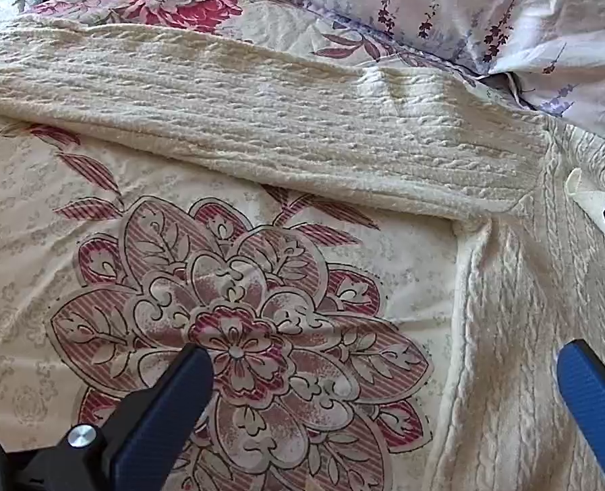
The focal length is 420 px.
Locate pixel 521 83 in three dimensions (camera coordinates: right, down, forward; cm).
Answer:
(20.0, -15.4, 32.7)

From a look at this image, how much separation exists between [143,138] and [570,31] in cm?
32.7

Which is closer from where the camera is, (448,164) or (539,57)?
(448,164)

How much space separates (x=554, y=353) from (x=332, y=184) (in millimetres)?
137

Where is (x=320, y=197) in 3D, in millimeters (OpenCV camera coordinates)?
(9, -24, 207)

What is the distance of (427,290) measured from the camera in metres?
0.182

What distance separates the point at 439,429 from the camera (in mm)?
139

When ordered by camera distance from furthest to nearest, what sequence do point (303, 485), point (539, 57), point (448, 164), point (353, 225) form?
point (539, 57) → point (448, 164) → point (353, 225) → point (303, 485)

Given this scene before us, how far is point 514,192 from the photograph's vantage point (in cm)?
23.8

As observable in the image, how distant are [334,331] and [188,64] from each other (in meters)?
0.190

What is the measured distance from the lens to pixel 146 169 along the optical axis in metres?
0.189

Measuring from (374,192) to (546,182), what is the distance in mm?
159

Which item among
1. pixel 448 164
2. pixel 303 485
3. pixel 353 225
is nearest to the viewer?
pixel 303 485

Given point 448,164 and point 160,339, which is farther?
point 448,164

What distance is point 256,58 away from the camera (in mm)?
254

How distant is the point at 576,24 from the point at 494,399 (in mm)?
303

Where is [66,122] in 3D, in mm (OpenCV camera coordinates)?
(-125, -60, 183)

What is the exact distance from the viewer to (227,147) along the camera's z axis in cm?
19.7

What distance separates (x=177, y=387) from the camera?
9.3cm

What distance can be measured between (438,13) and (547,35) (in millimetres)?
95

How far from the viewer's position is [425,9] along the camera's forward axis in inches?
11.64

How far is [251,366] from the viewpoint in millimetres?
145

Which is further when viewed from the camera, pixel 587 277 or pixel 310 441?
pixel 587 277
